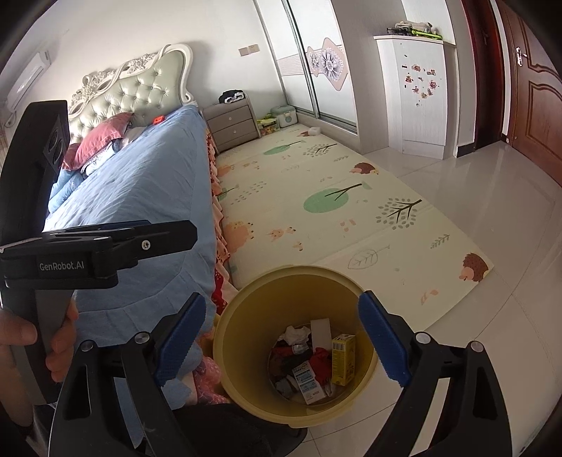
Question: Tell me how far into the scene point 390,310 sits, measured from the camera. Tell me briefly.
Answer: Close to 53.6cm.

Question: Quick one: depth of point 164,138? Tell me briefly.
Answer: Around 62.2cm.

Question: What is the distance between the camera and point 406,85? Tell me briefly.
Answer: I'd estimate 79.3cm.

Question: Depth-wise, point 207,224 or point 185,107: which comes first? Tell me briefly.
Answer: That would be point 207,224.

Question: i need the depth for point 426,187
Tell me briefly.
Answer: About 85.1cm from the camera.

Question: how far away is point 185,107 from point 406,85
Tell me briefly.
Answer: Around 162.5cm, point to point.

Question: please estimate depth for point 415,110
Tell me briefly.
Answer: It's roughly 86.5cm from the lens.

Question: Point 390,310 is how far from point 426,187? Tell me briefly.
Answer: About 67.3cm.

